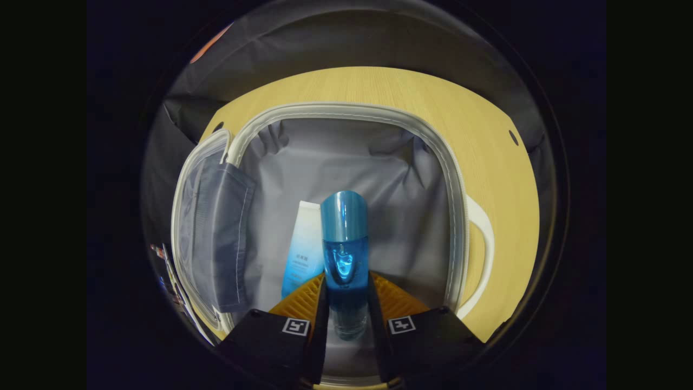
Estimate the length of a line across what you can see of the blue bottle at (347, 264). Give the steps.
Physical span: about 3.0 cm
Edges: (325, 266), (368, 264)
Span in pixels = sqrt((368 - 325)^2 + (266 - 264)^2) = 43 px
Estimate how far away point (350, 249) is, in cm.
11.4
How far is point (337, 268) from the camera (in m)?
0.116
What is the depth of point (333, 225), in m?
0.116
